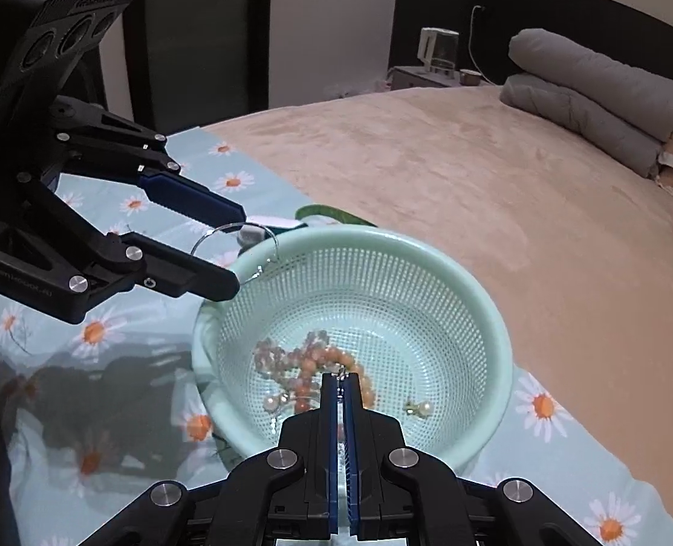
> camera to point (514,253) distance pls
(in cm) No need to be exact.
Around 43 centimetres.
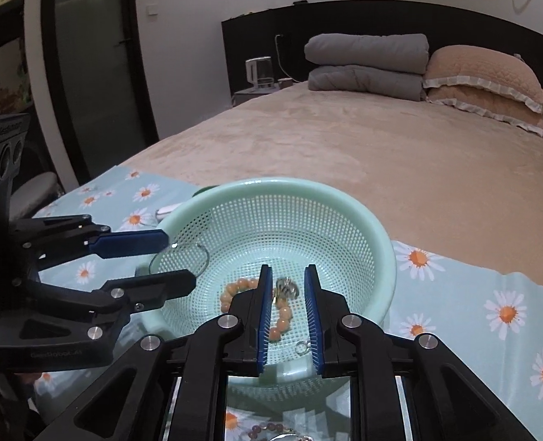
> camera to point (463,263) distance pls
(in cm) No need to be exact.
Around 24 centimetres.
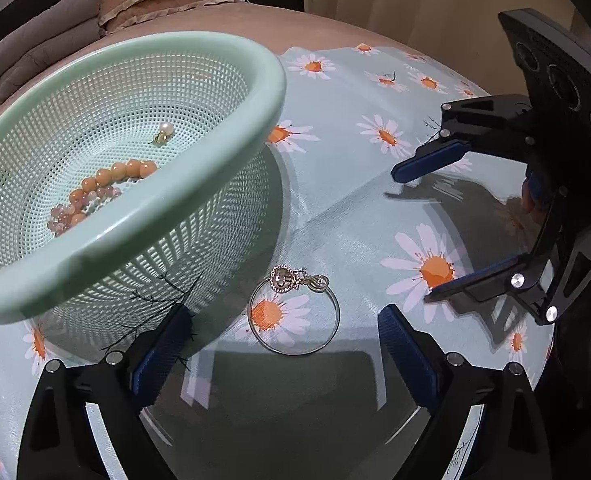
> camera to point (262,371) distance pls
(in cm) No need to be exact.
Around 10 centimetres.
